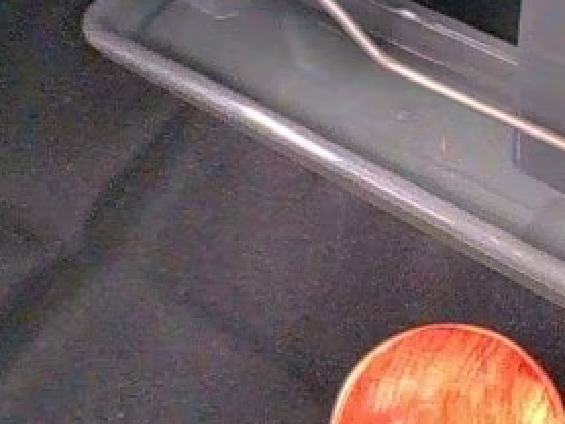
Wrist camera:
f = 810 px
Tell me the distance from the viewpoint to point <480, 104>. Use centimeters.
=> 17.0
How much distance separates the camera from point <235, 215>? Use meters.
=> 0.262
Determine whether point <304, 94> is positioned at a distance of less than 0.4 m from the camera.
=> yes
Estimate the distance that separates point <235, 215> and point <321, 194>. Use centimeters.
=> 2.8
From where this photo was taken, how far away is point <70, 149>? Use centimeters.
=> 28.7
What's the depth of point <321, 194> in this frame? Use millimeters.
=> 259
